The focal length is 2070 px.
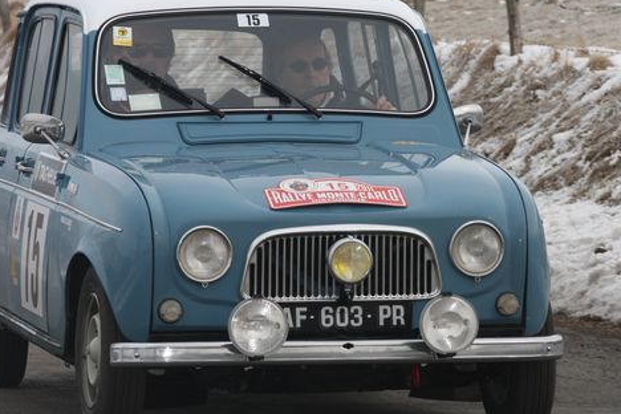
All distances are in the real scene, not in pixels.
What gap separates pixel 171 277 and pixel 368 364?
31.5 inches

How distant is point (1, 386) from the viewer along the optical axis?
10.1 m

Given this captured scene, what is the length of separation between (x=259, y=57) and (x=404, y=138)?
2.43ft

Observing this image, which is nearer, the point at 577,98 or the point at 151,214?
the point at 151,214

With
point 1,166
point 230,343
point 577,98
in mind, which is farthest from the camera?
point 577,98

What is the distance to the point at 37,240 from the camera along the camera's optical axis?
8929 millimetres

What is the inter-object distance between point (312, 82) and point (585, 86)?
12045 millimetres

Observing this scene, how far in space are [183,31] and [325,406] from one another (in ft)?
5.91

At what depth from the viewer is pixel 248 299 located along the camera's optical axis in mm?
7633

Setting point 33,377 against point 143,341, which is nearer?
point 143,341

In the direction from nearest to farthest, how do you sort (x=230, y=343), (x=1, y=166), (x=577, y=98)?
(x=230, y=343) → (x=1, y=166) → (x=577, y=98)

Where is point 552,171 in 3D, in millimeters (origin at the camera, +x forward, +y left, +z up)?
(18760, -2195, 319)

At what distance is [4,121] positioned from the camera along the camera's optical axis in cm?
1072

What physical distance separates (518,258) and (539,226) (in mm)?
197

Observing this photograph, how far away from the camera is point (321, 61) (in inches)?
367

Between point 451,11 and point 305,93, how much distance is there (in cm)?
3459

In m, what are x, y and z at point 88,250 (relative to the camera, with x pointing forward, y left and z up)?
(8.06, 0.86, -0.17)

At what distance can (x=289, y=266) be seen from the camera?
7.72 m

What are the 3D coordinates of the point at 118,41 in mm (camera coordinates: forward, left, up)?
(9213, 851, 733)

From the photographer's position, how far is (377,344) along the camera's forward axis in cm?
770

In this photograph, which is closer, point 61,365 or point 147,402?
point 147,402

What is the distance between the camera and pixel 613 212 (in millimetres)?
16073

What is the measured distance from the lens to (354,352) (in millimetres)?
7648
